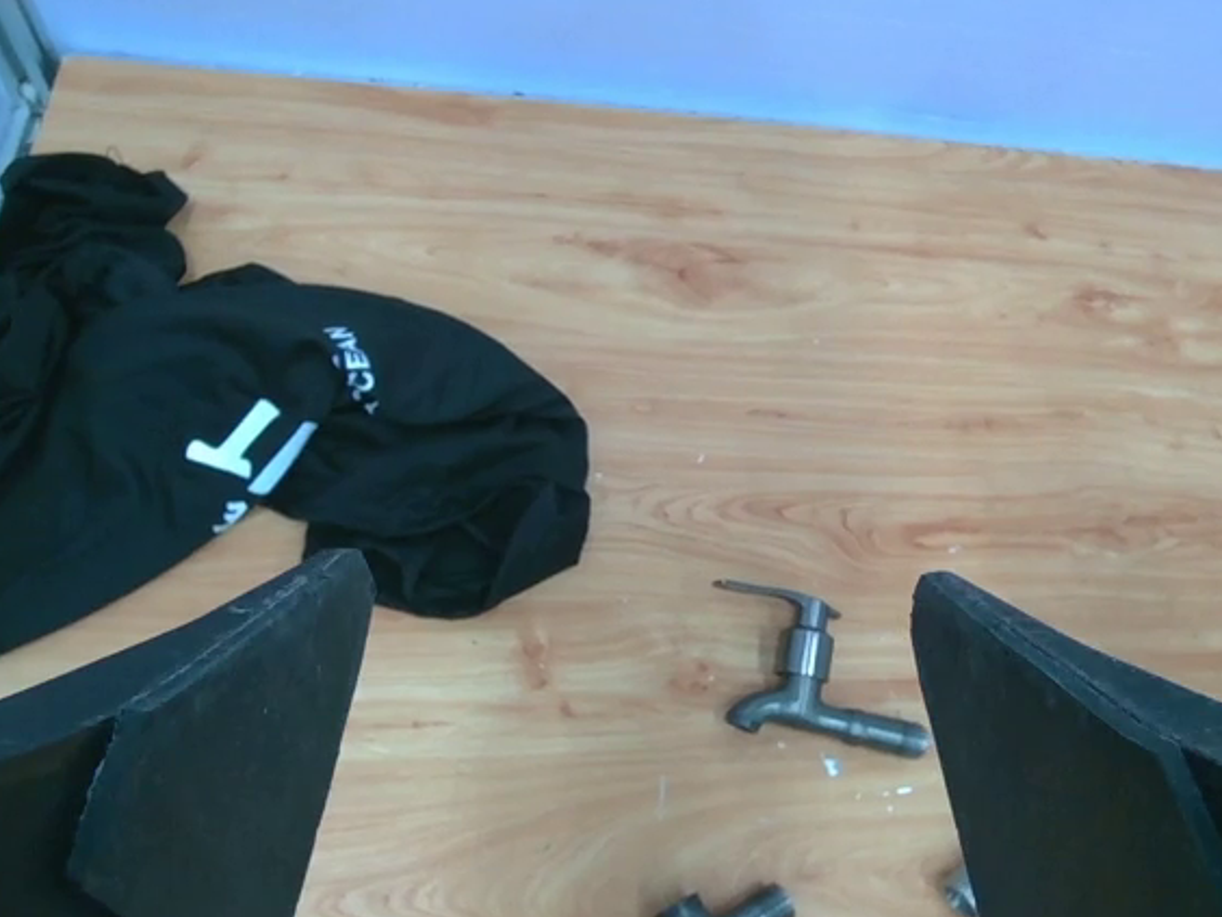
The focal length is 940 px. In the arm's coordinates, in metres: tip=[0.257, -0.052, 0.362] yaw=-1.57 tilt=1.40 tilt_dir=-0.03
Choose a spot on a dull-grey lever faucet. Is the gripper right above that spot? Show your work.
Dull-grey lever faucet: pixel (789, 705)
Spot straight below the gripper: (527, 858)
Error right in the image ~ 0.130 m
Error up in the image ~ 0.077 m
Image right, in the arm's axes = (cos(yaw), sin(yaw)) = (cos(-1.57), sin(-1.57)) = (0.001, -1.000)
Image up, in the arm's axes = (-sin(yaw), cos(yaw)) = (1.000, 0.001)
Move = error right * image right + error up * image up = 0.130 * (0.001, -1.000) + 0.077 * (1.000, 0.001) = (0.077, -0.130) m
Target = tip + move = (0.257, -0.052) + (0.077, -0.130) = (0.334, -0.182) m
Distance to move = sqrt(0.077**2 + (-0.130)**2) = 0.151 m
Lined up (within 0.02 m)? 0.151 >= 0.02, so no
